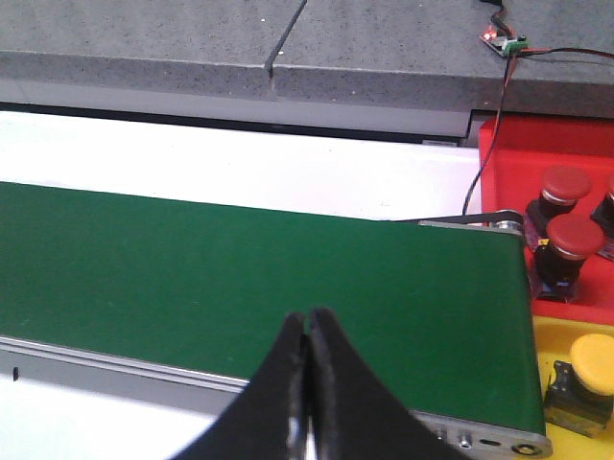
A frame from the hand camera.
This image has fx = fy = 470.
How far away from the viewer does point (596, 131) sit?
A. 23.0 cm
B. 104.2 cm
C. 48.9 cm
C
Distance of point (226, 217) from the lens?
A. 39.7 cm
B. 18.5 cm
A
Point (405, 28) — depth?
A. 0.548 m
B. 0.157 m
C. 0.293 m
A
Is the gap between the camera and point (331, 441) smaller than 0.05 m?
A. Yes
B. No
B
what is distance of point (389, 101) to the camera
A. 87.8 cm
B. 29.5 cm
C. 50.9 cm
C
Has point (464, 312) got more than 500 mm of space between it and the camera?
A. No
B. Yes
A
